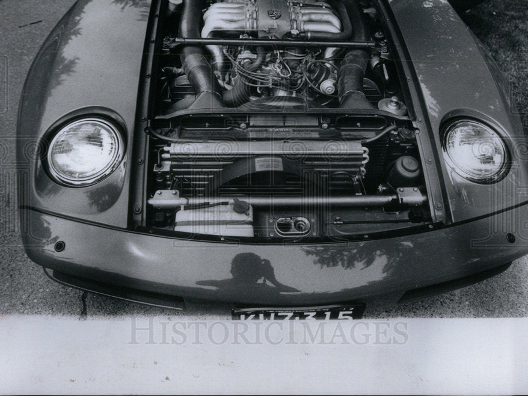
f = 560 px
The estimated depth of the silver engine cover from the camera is 7.3 feet.
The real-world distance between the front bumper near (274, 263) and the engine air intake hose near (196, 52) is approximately 2.9 feet.
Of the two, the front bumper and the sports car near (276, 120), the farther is the sports car.
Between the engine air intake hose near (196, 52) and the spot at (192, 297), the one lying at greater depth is the engine air intake hose near (196, 52).
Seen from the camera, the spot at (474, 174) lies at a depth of 5.9 feet.
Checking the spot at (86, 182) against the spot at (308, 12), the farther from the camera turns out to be the spot at (308, 12).
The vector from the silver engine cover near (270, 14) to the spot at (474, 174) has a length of 3.3 feet.
